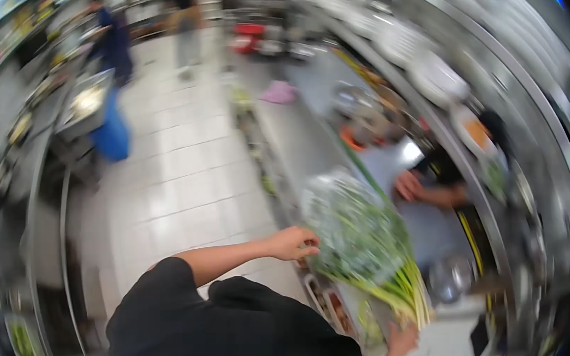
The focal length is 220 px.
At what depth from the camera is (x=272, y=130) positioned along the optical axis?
3.188 ft

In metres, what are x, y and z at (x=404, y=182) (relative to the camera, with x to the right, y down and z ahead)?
(0.515, 0.019, 0.826)

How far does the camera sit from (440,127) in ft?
1.39

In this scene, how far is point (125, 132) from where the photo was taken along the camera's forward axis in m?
1.37

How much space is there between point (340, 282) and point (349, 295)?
63 millimetres

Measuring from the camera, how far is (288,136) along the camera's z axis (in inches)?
36.56

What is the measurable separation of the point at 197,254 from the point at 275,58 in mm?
1274

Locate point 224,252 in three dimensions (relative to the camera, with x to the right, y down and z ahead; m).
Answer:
(-0.130, 0.162, 0.435)

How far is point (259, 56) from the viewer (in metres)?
1.23

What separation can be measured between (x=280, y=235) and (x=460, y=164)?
47.6 centimetres

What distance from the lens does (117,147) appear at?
1403 millimetres

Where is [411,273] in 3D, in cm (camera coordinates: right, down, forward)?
(44.1, 32.9, 60.1)

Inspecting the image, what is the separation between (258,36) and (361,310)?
5.229ft

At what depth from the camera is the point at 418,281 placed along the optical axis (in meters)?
0.60

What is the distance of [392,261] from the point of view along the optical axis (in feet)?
1.90

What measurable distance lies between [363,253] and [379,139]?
598mm

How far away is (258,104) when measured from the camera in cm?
108.0
